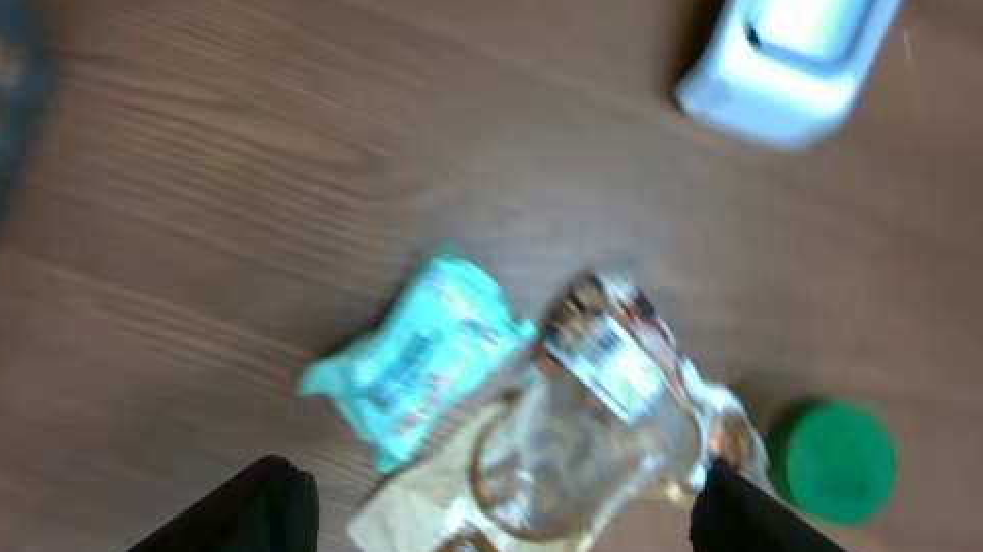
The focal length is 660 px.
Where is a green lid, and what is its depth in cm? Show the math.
Location: (829, 443)
Edges: (772, 462), (894, 462)
Size in the image = 894 − 772 = 122 px
Physical size ≈ 6.9 cm
Depth = focal length × physical size / size in the image = 660 × 6.9 / 122 = 37.3 cm
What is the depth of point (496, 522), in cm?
37.1
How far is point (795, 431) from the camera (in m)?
0.351
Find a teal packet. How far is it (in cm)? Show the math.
Location: (413, 366)
Edges: (349, 423), (493, 280)
Size in the image = √((493 − 349)² + (423 − 280)²) = 203 px
Physical size ≈ 11.6 cm
Depth = focal length × physical size / size in the image = 660 × 11.6 / 203 = 37.7 cm
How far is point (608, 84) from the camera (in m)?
0.434
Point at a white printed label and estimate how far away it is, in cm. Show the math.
Location: (608, 364)
Edges: (585, 339), (651, 405)
Size in the image = √((651 − 585)² + (405 − 339)²) = 93 px
Physical size ≈ 5.3 cm
Depth = focal length × physical size / size in the image = 660 × 5.3 / 93 = 37.6 cm
